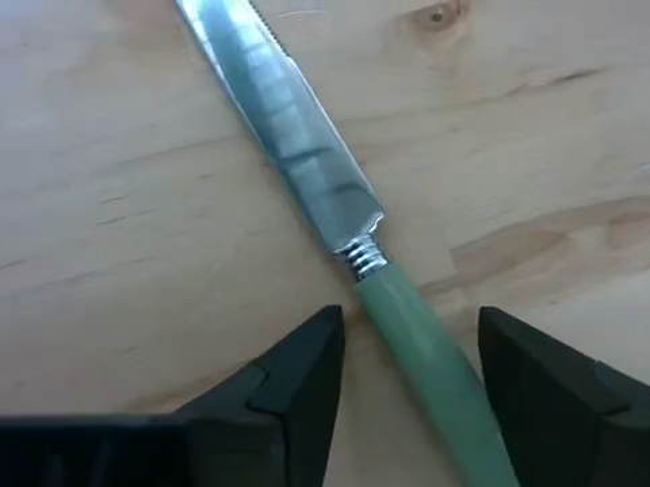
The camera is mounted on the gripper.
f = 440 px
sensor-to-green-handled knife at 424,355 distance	9.7 cm.
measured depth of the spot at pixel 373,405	10.4 cm.
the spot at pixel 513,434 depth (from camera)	8.0 cm.
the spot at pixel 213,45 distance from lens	11.5 cm.
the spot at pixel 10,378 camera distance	11.1 cm.
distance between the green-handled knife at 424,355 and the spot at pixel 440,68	7.4 cm.
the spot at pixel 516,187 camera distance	10.9 cm.
